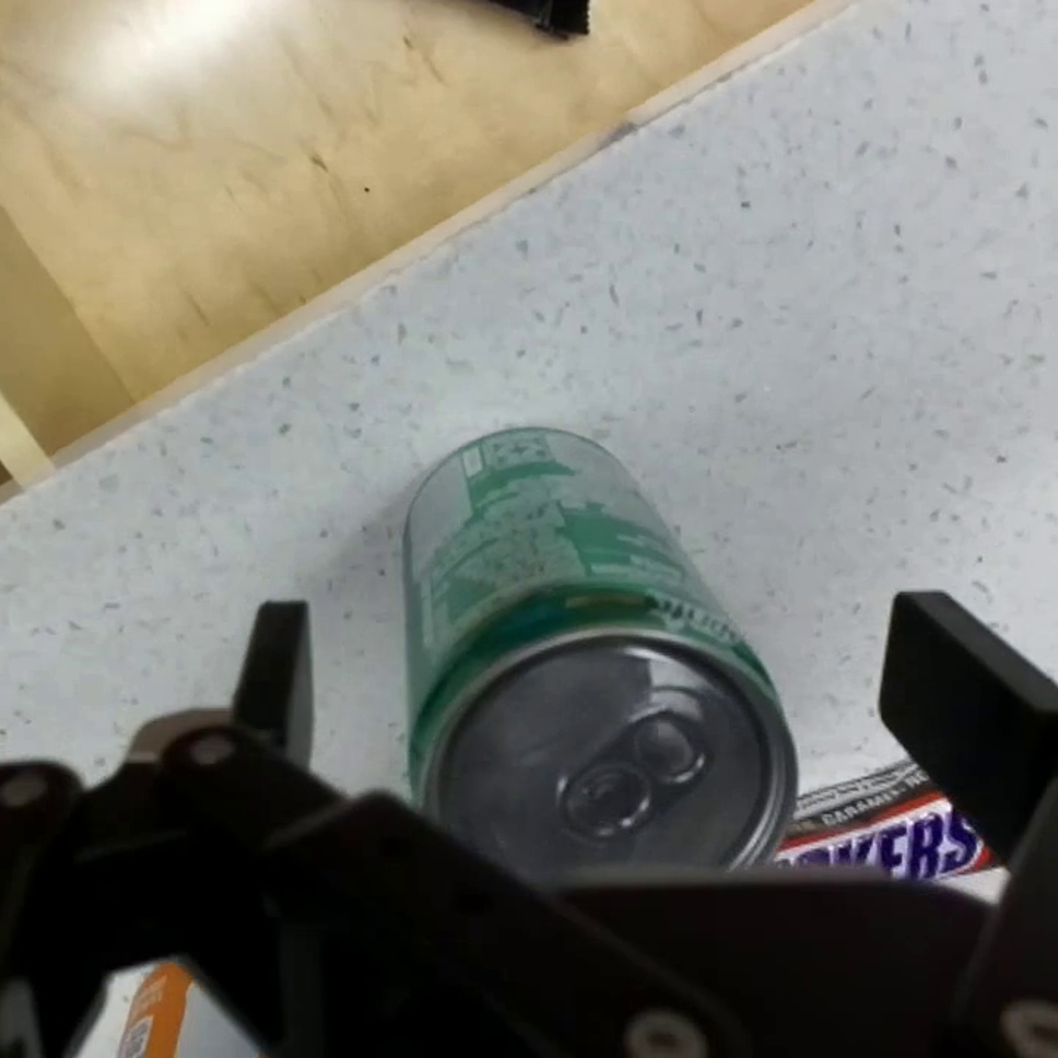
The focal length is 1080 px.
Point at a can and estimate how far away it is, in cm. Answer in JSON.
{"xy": [600, 744], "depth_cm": 15.1}
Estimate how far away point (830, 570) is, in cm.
25.7
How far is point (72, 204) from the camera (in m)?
0.367
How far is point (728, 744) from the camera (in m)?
0.152
